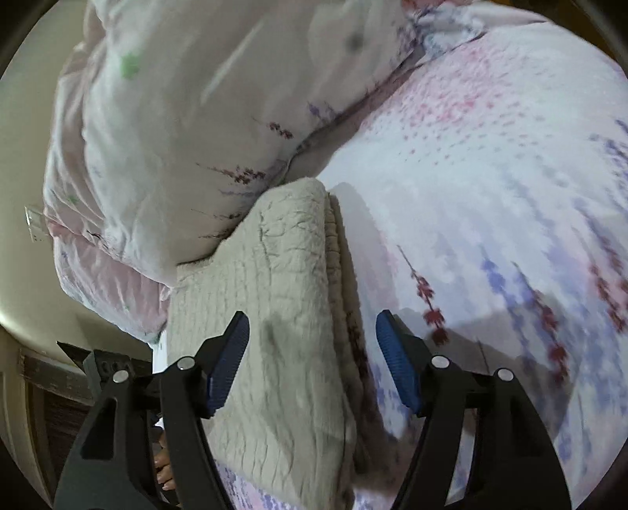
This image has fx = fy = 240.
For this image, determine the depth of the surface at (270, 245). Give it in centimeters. 16.7 cm
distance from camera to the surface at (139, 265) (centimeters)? 31.7 cm
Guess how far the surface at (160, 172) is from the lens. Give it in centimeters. 17.5 cm
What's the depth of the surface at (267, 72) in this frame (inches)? 5.3 in
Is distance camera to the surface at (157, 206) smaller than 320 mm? yes
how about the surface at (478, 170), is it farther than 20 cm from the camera no
